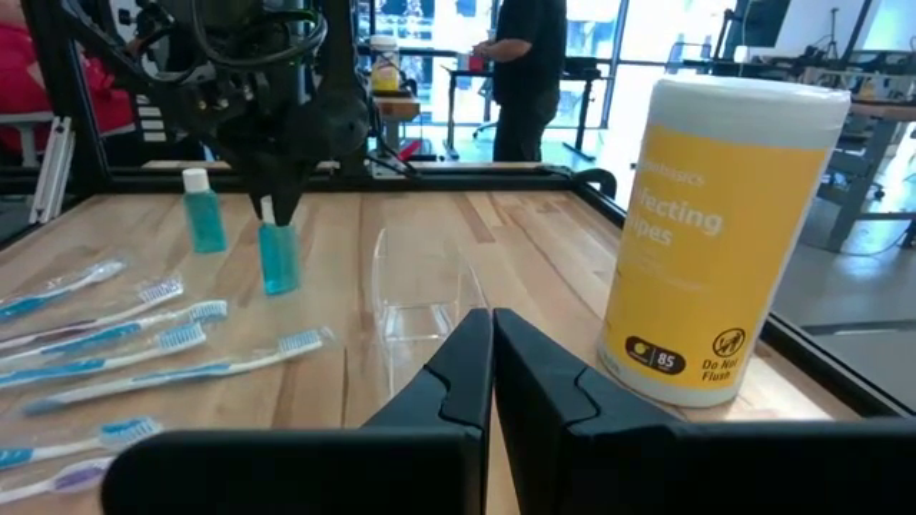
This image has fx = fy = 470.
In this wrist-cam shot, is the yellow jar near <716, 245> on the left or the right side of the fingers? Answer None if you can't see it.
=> Right.
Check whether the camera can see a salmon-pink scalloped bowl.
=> No.
